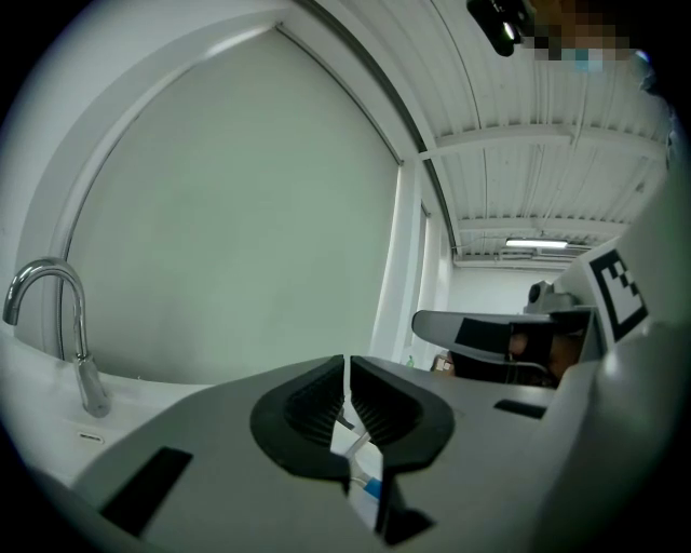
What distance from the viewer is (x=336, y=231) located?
85.2 cm

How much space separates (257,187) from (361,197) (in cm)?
66.8

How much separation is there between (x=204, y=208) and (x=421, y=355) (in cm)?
234.9

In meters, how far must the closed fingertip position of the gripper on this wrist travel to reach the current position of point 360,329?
1.016

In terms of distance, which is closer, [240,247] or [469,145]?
[240,247]

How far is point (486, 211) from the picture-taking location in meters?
2.148

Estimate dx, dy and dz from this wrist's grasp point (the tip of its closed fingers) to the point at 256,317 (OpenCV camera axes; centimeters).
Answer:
(-34.0, 10.1, 44.9)

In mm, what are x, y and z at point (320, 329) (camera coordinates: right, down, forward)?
(-126, 276, 801)

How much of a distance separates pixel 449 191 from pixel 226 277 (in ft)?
8.229

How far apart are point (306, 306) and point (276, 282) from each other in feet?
0.604

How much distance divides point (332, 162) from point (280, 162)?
0.328 metres

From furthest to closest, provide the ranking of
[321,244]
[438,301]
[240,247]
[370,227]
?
[438,301], [370,227], [321,244], [240,247]

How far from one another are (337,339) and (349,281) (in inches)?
13.70

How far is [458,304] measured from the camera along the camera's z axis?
3550 millimetres

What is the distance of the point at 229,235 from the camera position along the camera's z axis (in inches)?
18.62

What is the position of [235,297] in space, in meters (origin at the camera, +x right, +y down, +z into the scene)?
(-0.377, 0.076, 0.501)

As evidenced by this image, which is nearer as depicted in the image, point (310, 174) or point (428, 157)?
point (310, 174)

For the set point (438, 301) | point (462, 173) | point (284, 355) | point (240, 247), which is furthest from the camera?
point (438, 301)

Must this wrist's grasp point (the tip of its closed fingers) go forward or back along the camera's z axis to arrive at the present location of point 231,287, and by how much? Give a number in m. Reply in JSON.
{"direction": "forward", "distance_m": 0.380}

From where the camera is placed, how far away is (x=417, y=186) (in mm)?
1385

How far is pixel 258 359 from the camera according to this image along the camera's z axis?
1.837 ft

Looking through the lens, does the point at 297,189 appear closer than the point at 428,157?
Yes

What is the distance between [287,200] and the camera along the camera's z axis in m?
0.627

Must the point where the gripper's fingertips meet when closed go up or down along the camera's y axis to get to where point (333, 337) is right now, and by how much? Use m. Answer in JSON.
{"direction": "down", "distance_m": 0.293}

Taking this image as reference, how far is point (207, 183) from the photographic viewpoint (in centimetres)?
39.4

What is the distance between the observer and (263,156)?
52.1cm

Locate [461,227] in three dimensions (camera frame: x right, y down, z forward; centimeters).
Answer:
(215.6, -89.8, 257.7)
